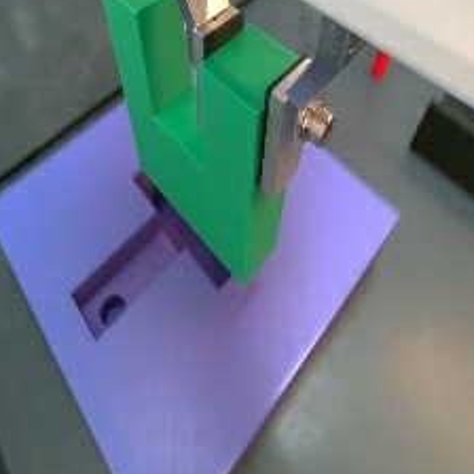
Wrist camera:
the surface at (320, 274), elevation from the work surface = 5.3 cm.
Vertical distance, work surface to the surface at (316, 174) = 5.3 cm.
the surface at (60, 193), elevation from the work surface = 5.4 cm.
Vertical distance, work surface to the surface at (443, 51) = 22.3 cm.
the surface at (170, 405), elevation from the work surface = 5.3 cm.
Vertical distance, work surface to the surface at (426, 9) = 22.7 cm.
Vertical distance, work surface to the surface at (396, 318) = 0.0 cm.
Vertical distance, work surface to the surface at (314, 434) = 0.0 cm.
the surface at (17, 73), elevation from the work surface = 5.1 cm.
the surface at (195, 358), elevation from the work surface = 5.2 cm.
